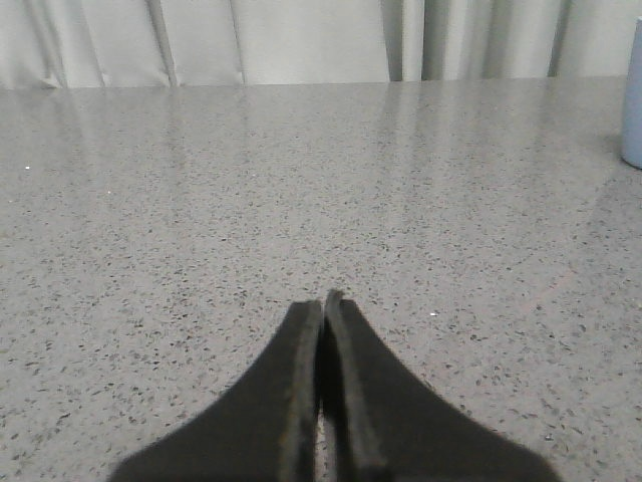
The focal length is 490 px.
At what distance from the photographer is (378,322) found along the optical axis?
8.83 inches

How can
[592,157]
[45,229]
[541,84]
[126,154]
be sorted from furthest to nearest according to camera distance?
1. [541,84]
2. [126,154]
3. [592,157]
4. [45,229]

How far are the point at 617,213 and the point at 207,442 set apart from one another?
0.325 metres

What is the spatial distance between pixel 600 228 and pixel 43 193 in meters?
0.374

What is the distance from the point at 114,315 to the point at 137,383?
4.9 cm

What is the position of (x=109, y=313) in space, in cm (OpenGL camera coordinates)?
(-10.0, -4.5, -23.4)

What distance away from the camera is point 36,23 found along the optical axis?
617mm

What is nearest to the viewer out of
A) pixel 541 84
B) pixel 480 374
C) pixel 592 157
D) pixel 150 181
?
pixel 480 374

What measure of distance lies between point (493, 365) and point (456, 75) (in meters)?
0.552

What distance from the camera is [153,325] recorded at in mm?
225

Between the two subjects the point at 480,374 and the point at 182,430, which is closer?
the point at 182,430

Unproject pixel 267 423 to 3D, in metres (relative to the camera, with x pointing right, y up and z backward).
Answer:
(-0.007, -0.028, -0.067)

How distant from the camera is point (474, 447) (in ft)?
0.205

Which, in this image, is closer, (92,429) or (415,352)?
(92,429)

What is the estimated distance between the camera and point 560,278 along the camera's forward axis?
253 mm

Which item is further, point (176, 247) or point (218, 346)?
point (176, 247)

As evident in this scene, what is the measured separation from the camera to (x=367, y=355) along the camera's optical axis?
88 millimetres

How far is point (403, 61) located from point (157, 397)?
0.576 metres

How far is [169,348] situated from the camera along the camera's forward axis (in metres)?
0.211

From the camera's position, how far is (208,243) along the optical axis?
0.953 ft

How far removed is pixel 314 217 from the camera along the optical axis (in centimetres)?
31.8

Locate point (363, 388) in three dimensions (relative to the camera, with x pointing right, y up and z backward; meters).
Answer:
(0.006, -0.026, -0.077)

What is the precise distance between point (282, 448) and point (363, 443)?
1.2cm
